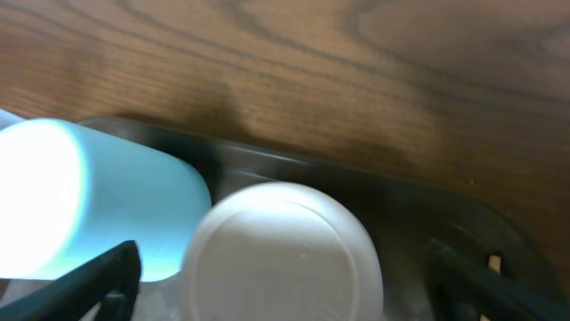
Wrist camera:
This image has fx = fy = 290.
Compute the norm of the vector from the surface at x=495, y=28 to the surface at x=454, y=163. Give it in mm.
94 mm.
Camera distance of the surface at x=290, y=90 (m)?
0.192 m.
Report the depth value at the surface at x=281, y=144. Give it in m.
0.182 m.
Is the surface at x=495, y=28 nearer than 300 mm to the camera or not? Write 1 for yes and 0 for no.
1
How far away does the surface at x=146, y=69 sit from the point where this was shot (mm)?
220 mm.
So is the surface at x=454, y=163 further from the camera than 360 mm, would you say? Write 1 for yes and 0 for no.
0
